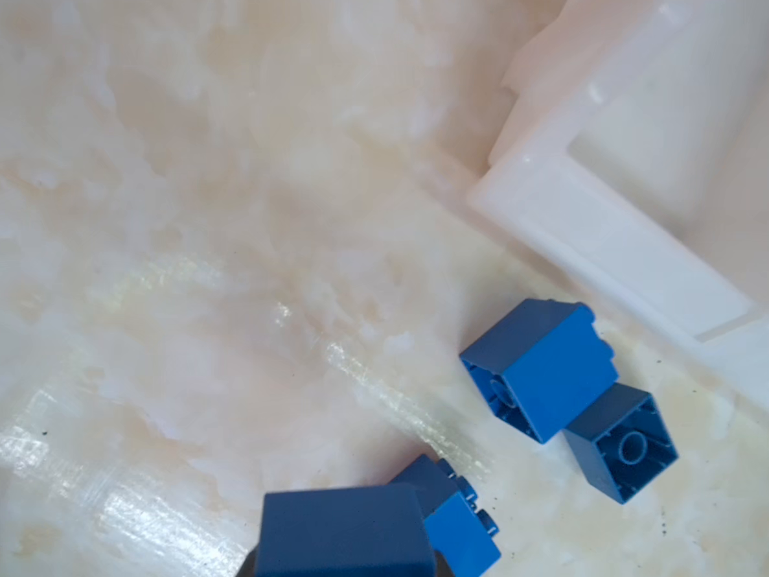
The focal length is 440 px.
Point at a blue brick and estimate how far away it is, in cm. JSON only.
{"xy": [618, 438], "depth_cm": 17.4}
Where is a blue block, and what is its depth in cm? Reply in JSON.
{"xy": [540, 368], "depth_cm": 15.1}
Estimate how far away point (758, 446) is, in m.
0.217
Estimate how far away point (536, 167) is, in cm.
12.8
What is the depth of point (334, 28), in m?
0.154
